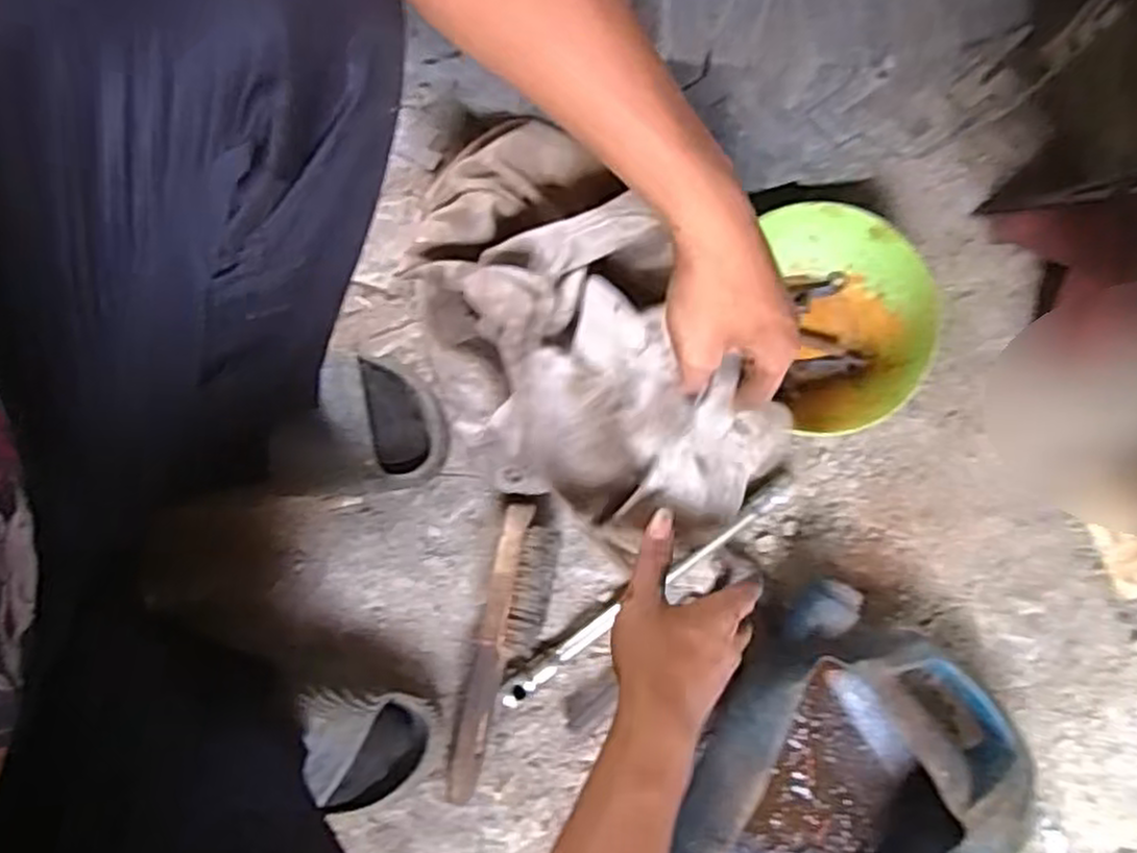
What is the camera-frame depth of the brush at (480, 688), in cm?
66.8
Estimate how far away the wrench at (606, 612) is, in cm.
68.0
